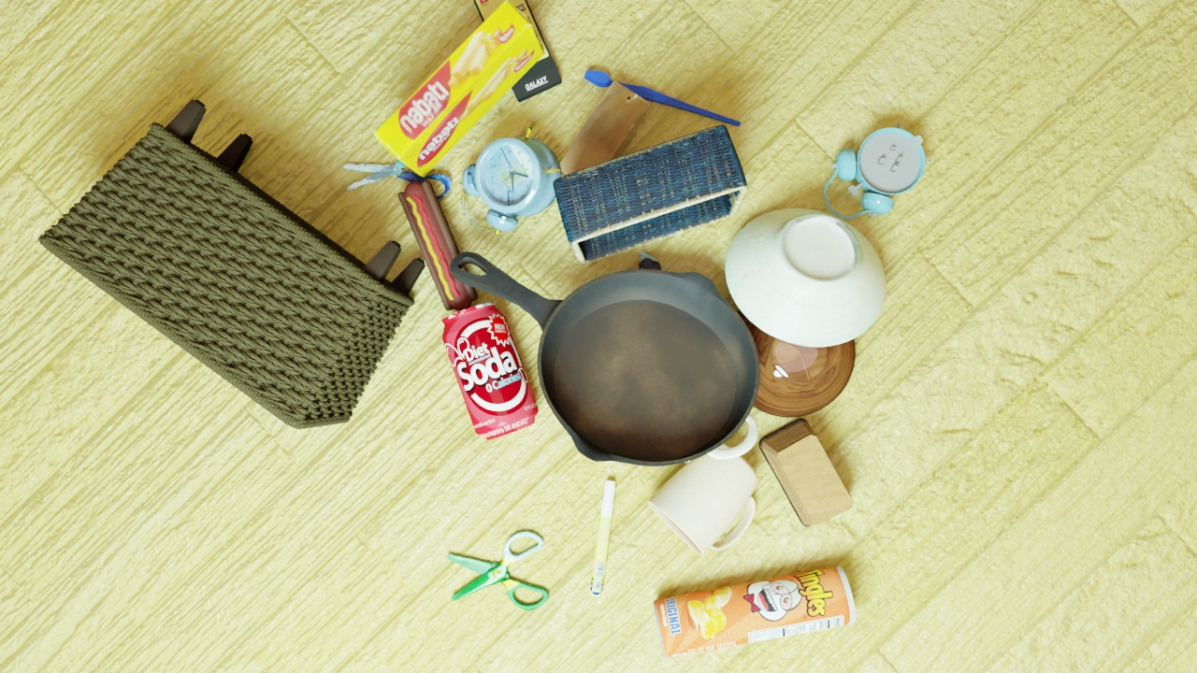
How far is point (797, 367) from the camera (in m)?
0.908
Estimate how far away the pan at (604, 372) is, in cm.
90.9
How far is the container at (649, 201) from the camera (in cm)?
91.2
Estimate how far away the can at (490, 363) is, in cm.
95.4
